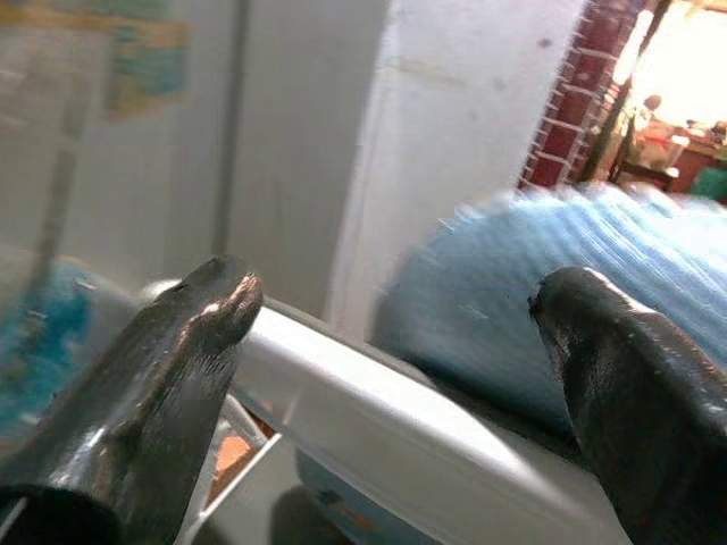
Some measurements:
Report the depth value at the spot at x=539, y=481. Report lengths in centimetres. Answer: 13.5cm from the camera.
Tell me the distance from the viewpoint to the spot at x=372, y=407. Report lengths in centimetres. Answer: I'd estimate 15.7cm.
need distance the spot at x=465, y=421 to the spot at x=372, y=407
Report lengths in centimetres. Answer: Best guess: 3.2cm.
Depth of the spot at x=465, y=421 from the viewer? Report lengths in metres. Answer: It's roughly 0.147m from the lens.
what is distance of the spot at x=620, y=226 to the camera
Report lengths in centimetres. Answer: The camera is 12.2cm from the spot at x=620, y=226.
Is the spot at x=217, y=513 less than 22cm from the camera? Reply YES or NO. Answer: NO
